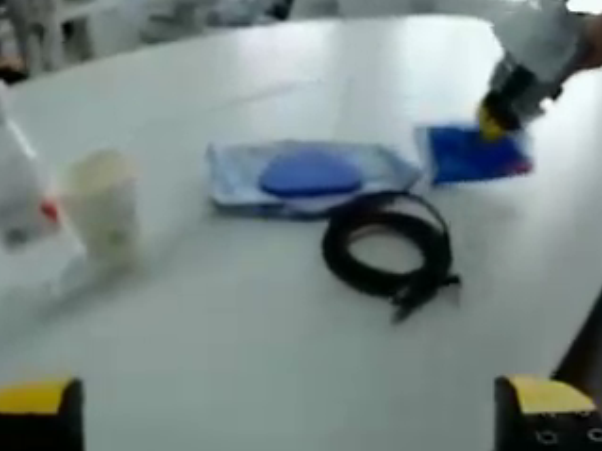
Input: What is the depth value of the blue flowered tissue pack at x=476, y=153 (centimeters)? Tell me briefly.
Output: 42.0 centimeters from the camera.
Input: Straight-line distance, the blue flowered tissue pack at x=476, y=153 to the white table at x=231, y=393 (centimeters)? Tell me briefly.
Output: Approximately 35.8 centimeters.
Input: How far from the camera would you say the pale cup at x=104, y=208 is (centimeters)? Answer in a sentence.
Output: It's about 27.4 centimeters away.
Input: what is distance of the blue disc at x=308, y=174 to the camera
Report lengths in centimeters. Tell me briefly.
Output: Somewhere near 41.8 centimeters.
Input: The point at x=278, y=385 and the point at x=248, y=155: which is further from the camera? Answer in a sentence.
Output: The point at x=248, y=155 is deeper.
